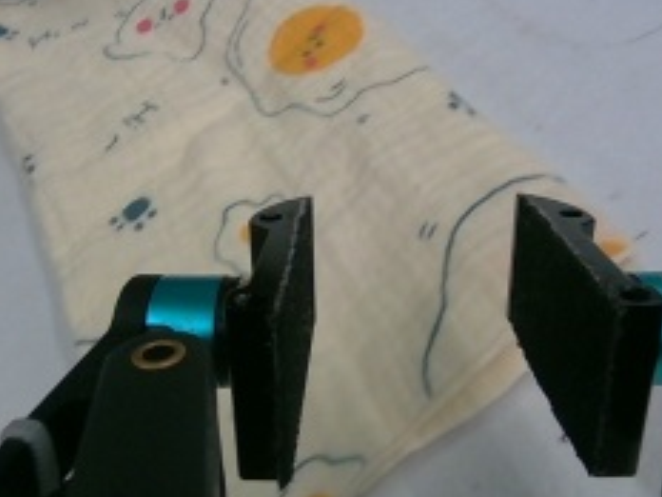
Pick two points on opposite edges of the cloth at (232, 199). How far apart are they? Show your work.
Physical size ≈ 13.8 cm
Edges: (66, 313), (427, 67)
Size in pixels = √((427 − 66)² + (313 − 67)²) = 437 px
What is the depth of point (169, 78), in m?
0.249
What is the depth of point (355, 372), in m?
0.162
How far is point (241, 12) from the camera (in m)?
0.242
